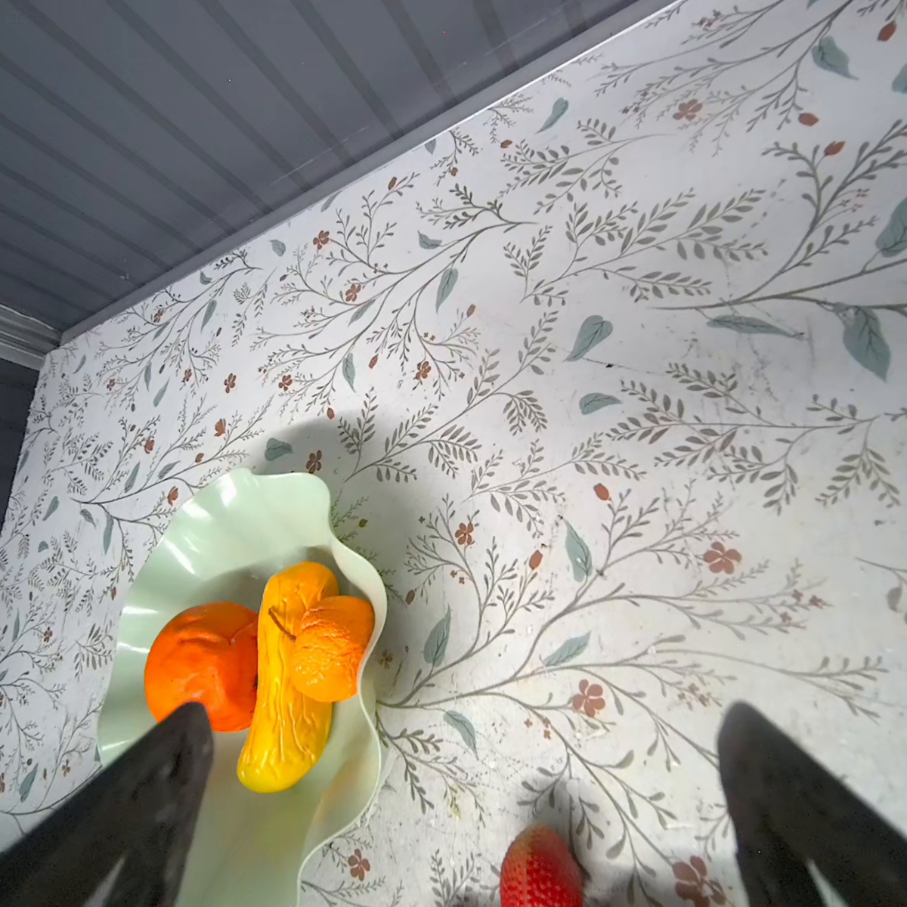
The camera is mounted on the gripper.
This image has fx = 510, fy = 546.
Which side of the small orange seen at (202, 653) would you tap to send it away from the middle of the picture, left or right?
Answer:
right
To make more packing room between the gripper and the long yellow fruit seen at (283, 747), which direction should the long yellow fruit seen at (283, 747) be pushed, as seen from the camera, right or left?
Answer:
left
